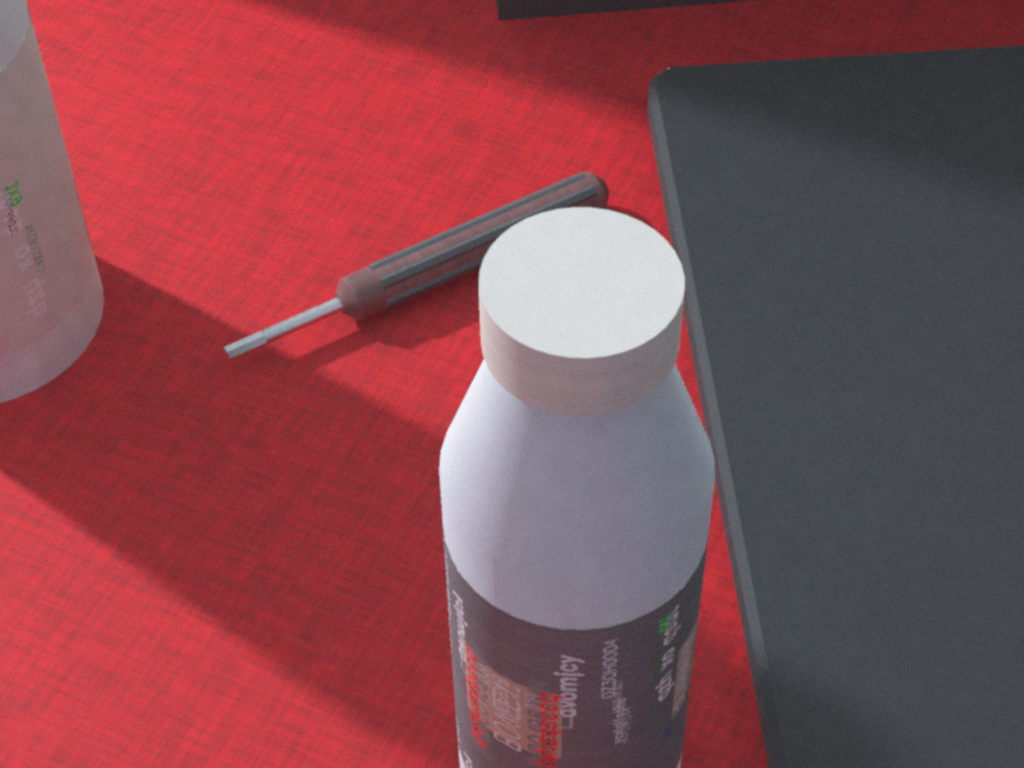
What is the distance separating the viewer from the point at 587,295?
0.878ft

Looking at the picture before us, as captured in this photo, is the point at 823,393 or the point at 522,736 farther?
the point at 823,393

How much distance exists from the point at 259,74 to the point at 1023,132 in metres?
0.209

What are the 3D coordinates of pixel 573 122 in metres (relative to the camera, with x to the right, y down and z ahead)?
(0.017, -0.072, 0.506)

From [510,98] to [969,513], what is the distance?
182mm

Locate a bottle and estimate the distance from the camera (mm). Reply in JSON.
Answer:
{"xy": [576, 503], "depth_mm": 282}

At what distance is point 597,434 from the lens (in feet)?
0.903

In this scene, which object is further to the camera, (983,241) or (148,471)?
(983,241)

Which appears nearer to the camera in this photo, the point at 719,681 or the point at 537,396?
the point at 537,396

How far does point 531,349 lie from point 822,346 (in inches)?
7.46

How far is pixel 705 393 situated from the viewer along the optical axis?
431 millimetres

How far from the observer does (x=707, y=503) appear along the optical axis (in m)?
0.298

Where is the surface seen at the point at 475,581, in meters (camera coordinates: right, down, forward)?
(-0.006, 0.032, 0.303)

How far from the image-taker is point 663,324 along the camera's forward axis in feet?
0.866

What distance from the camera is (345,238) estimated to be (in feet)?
1.571

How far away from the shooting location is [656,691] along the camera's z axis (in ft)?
1.066

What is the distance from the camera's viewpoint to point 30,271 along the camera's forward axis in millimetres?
423

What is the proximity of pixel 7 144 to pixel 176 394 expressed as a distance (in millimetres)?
78
